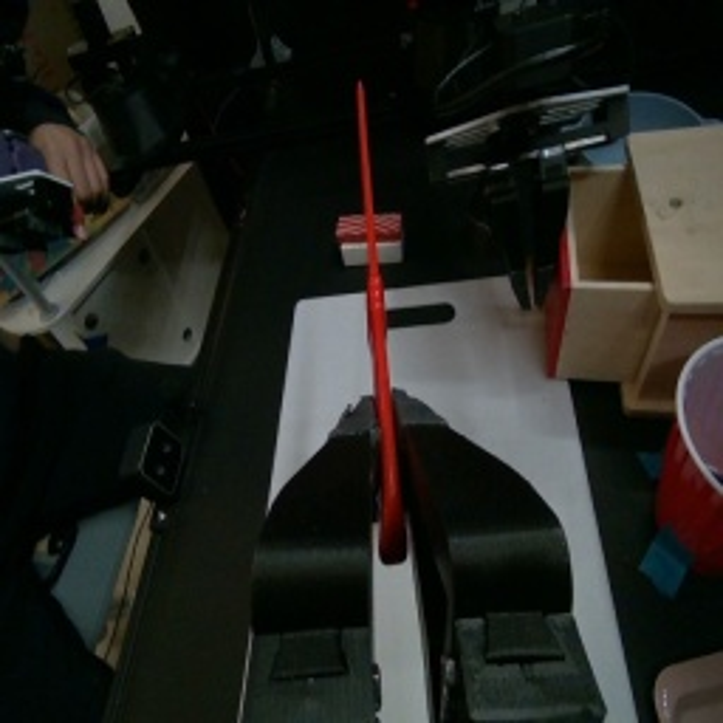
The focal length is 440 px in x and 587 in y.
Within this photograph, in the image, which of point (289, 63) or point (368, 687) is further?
point (289, 63)

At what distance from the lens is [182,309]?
118.0cm

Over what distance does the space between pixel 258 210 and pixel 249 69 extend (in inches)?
8.51

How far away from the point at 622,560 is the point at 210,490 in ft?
1.14

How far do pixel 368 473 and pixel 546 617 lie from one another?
3.9 centimetres

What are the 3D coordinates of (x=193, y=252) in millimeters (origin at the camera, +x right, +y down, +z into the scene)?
(-462, -223, 1192)

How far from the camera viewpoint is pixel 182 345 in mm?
1198

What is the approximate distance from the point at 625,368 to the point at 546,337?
0.07m

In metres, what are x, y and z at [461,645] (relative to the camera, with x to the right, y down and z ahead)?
(0.016, 0.034, 0.070)

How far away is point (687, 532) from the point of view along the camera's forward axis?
29.0 centimetres

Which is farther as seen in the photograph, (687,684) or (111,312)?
(111,312)

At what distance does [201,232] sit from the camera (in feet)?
3.97

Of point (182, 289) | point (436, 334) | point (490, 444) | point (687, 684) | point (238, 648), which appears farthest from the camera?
point (182, 289)

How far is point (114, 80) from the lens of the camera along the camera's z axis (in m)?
0.65

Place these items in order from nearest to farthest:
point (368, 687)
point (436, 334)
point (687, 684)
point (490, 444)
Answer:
point (368, 687) → point (687, 684) → point (490, 444) → point (436, 334)

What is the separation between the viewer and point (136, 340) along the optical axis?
1075 mm

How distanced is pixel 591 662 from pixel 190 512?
1.104ft

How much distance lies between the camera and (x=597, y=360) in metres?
0.35

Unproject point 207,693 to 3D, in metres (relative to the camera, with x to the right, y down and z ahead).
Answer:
(-0.119, 0.188, 0.332)

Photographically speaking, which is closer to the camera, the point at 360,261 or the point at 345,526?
the point at 345,526

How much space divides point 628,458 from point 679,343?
0.261 feet

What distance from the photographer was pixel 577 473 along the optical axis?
35.7 centimetres

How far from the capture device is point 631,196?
0.38 metres
